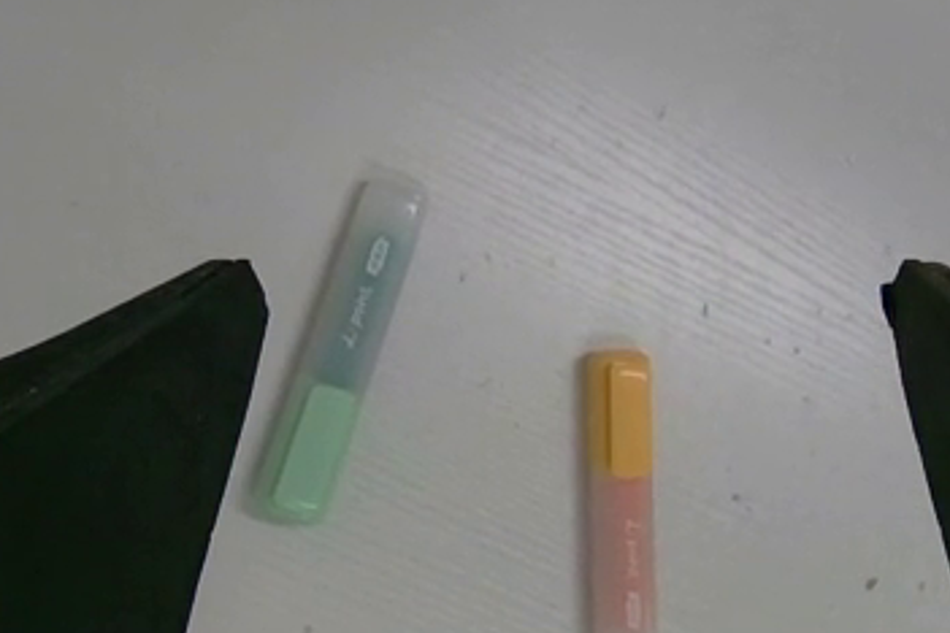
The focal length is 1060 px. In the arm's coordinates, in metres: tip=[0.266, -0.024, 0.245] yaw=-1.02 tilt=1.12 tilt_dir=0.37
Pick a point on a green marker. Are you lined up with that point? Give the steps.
Green marker: pixel (304, 455)
Where the gripper would land if lowered straight down: (361, 339)
Offset right in the picture: about -0.016 m
Offset up in the picture: about -0.038 m
Picture right, in the arm's axes = (cos(yaw), sin(yaw)) = (cos(-1.02), sin(-1.02)) = (0.523, -0.852)
Picture up, in the arm's axes = (-sin(yaw), cos(yaw)) = (0.852, 0.523)
Move = offset right * picture right + offset up * picture up = -0.016 * (0.523, -0.852) + (-0.038) * (0.852, 0.523) = (-0.041, -0.006) m
Goal = tip + move = (0.266, -0.024) + (-0.041, -0.006) = (0.225, -0.030) m
Length of the move = sqrt((-0.041)^2 + (-0.006)^2) = 0.041 m
Lined up (within 0.02 m)? 0.041 >= 0.02, so no
